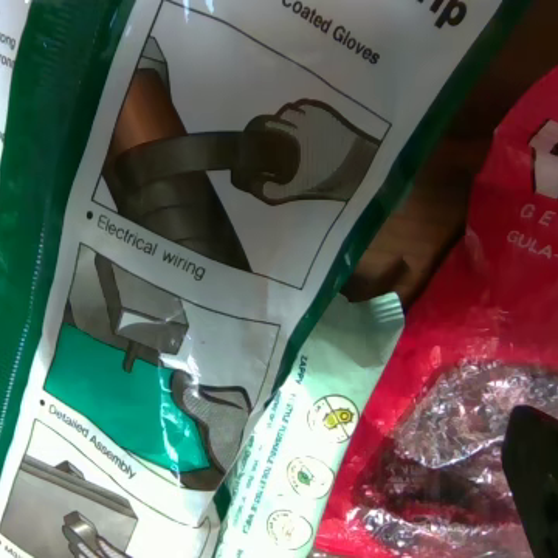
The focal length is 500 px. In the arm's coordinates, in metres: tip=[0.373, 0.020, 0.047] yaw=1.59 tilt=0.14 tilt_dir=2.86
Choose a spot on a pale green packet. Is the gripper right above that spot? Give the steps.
Pale green packet: at (281, 479)
Going straight down, the gripper lands at: (233, 422)
Offset right in the picture ~ 0.012 m
Offset up in the picture ~ -0.028 m
Picture right, in the arm's axes = (cos(yaw), sin(yaw)) = (cos(1.59), sin(1.59)) = (-0.019, 1.000)
Picture up, in the arm's axes = (-sin(yaw), cos(yaw)) = (-1.000, -0.019)
Move = offset right * picture right + offset up * picture up = 0.012 * (-0.019, 1.000) + (-0.028) * (-1.000, -0.019) = (0.028, 0.013) m
Goal = tip + move = (0.373, 0.020) + (0.028, 0.013) = (0.401, 0.033) m
Distance to move = sqrt(0.028**2 + 0.013**2) = 0.031 m
Lined up (within 0.02 m)? 0.031 >= 0.02, so no
